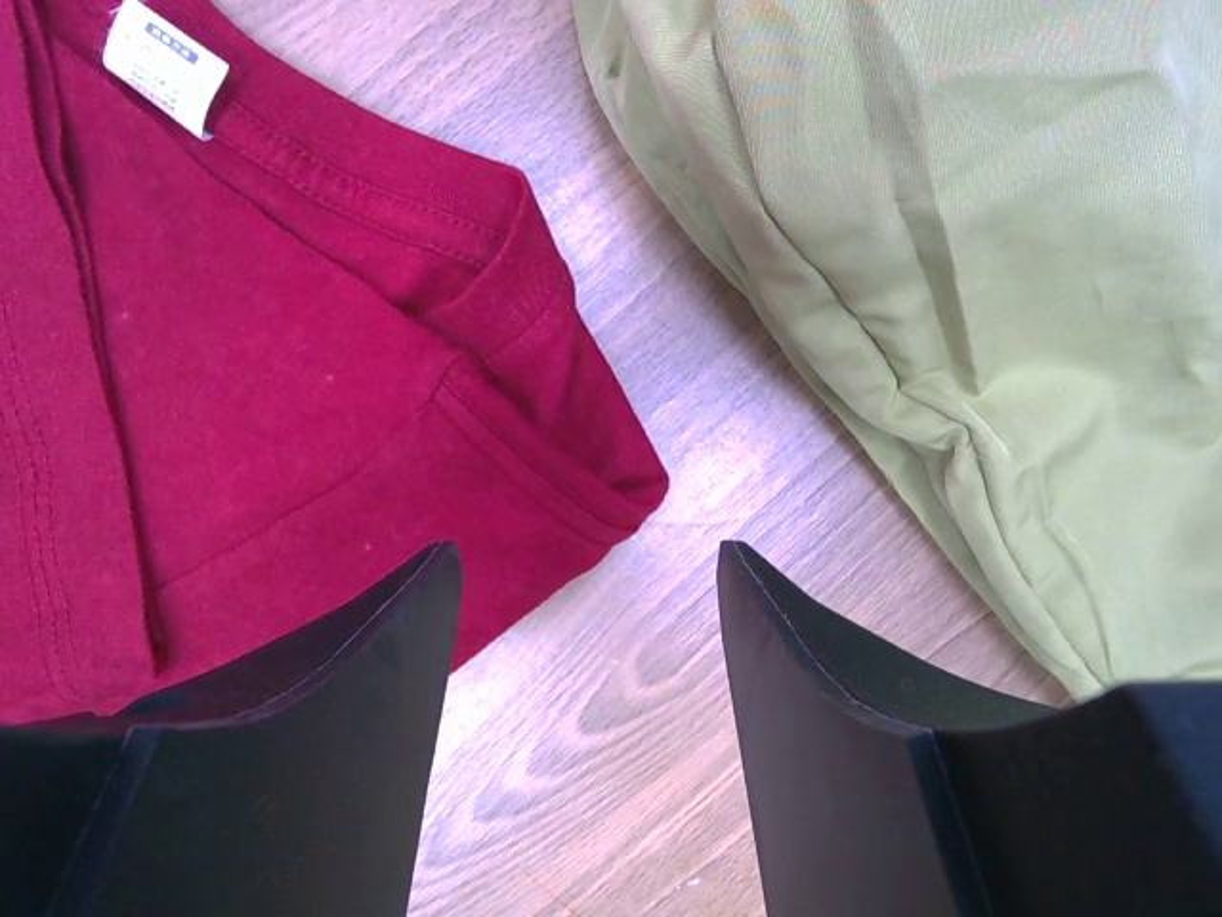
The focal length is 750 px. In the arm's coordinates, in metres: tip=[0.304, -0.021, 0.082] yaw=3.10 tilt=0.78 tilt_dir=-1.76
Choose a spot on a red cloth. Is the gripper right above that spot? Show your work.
Red cloth: at (298, 354)
Going straight down, the gripper lands at: (562, 510)
Error right in the image ≈ -0.068 m
Error up in the image ≈ 0.043 m
Image right, in the arm's axes = (cos(yaw), sin(yaw)) = (cos(3.10), sin(3.10)) = (-0.999, 0.042)
Image up, in the arm's axes = (-sin(yaw), cos(yaw)) = (-0.042, -0.999)
Move = error right × image right + error up × image up = -0.068 × (-0.999, 0.042) + 0.043 × (-0.042, -0.999) = (0.066, -0.046) m
Goal = tip + move = (0.304, -0.021) + (0.066, -0.046) = (0.370, -0.067) m
Length of the move = √(0.066² + (-0.046)²) = 0.080 m
Lined up (within 0.02 m)? 0.080 ≥ 0.02, so no
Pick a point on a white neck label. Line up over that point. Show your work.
White neck label: at (149, 56)
Going straight down, the gripper lands at: (562, 510)
Error right in the image ≈ -0.096 m
Error up in the image ≈ 0.113 m
Image right, in the arm's axes = (cos(yaw), sin(yaw)) = (cos(3.10), sin(3.10)) = (-0.999, 0.042)
Image up, in the arm's axes = (-sin(yaw), cos(yaw)) = (-0.042, -0.999)
Move = error right × image right + error up × image up = -0.096 × (-0.999, 0.042) + 0.113 × (-0.042, -0.999) = (0.091, -0.117) m
Goal = tip + move = (0.304, -0.021) + (0.091, -0.117) = (0.395, -0.138) m
Length of the move = √(0.091² + (-0.117)²) = 0.148 m
Lined up already (within 0.02 m)? 0.148 ≥ 0.02, so no
